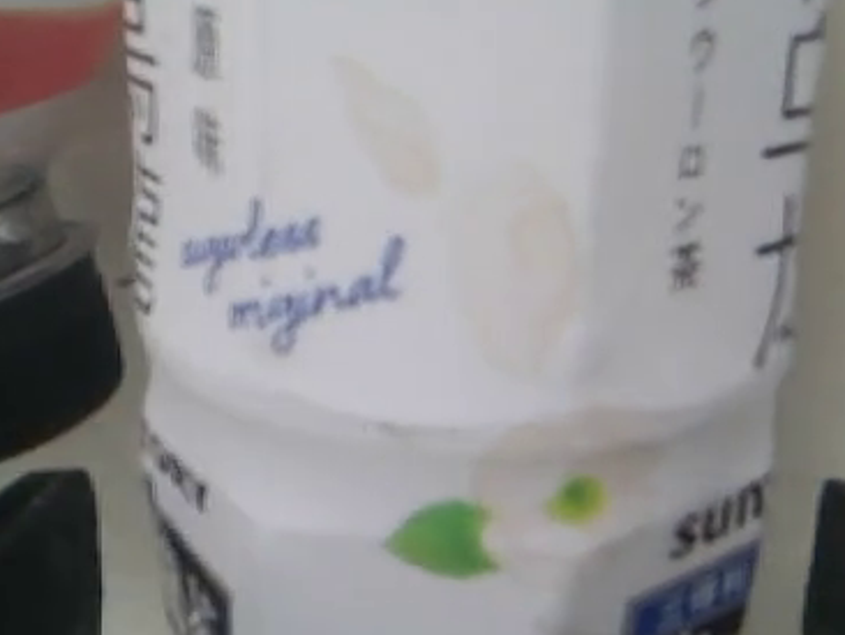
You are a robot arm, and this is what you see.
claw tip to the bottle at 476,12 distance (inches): 2.8
